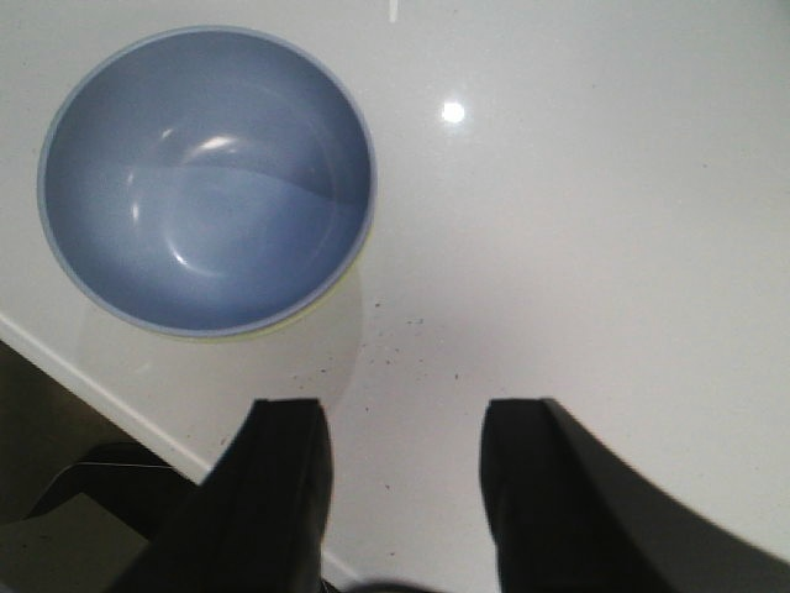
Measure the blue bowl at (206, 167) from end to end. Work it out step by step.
Actual size ≈ 13.3 cm
Edge pixels: (38, 182), (372, 182)
Apparent size = 372 − 38 = 334 px
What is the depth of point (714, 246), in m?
0.323
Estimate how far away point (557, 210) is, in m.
0.327
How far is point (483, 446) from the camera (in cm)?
11.1
